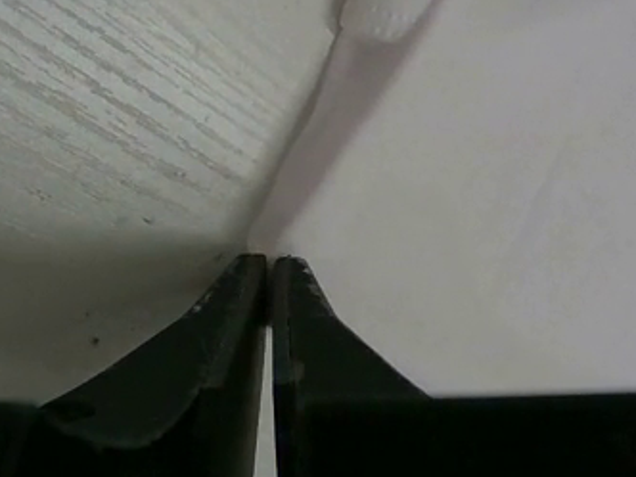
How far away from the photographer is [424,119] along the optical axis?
0.564 ft

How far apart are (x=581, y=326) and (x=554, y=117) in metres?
0.077

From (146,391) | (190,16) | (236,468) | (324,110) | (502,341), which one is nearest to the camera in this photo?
(146,391)

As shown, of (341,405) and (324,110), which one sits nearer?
(341,405)

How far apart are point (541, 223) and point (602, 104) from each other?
41 mm

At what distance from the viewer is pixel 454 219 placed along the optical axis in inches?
7.44

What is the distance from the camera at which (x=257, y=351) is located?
0.133 m

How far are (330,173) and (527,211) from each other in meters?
0.077

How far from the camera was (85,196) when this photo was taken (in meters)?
0.127

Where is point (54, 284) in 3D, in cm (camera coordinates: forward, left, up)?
(12.8, 4.6, -0.8)

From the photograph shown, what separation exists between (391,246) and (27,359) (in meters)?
0.085

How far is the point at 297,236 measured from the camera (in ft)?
0.513

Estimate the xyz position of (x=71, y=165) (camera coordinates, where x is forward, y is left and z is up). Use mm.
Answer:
(124, 42, 12)

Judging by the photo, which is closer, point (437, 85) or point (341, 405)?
point (341, 405)

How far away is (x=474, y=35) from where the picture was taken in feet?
0.577

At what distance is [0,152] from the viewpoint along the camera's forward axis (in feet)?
0.381

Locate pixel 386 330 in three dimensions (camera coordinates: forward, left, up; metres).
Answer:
(0.183, -0.016, -0.022)

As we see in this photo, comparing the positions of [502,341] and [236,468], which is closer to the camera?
[236,468]

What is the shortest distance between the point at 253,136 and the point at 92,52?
3.7 cm

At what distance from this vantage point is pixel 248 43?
14.0cm

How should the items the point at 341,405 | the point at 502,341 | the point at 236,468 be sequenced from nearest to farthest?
1. the point at 341,405
2. the point at 236,468
3. the point at 502,341

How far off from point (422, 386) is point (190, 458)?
14.0cm

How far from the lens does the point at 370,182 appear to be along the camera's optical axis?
0.542ft
